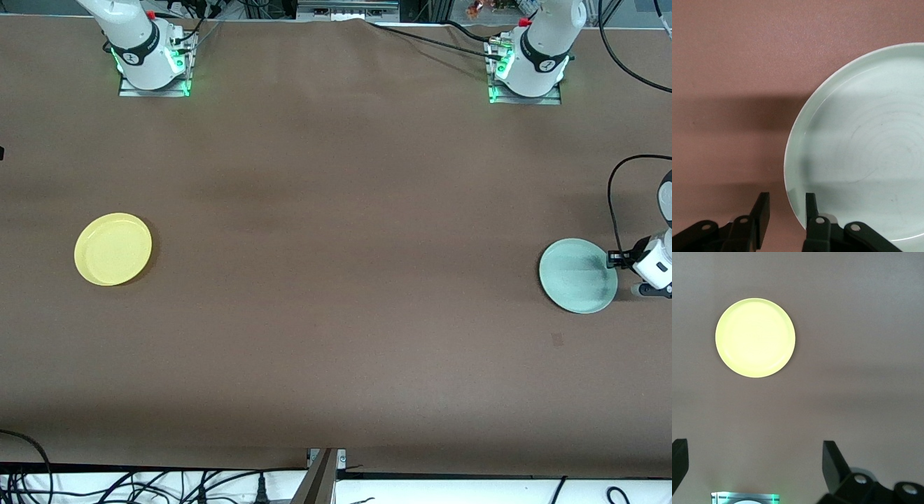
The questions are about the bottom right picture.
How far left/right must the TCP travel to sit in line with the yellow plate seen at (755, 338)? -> Maybe 28 mm to the left.
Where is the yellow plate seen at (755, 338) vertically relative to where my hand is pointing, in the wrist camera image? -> Nudge it 74 mm up.
